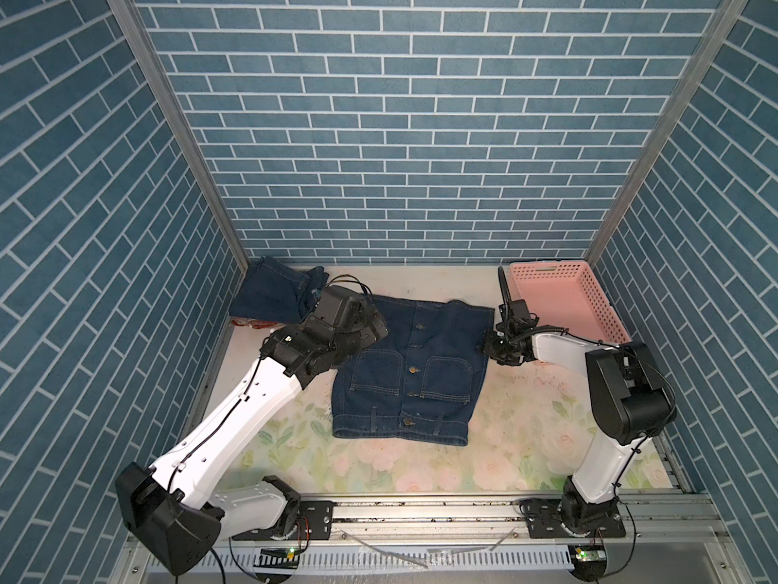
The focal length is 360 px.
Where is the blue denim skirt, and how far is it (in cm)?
(271, 291), 106.0 cm
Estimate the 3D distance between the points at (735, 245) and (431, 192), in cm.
70.7
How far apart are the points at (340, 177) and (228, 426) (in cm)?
76.8
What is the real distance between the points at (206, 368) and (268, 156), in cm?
62.3
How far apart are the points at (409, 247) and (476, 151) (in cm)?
39.0
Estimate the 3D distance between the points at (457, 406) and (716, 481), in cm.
56.5
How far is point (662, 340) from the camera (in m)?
0.92
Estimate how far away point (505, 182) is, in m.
1.03
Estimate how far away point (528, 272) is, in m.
1.17
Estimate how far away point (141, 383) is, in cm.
77.1
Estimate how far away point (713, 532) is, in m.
0.74
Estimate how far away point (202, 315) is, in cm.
100.6
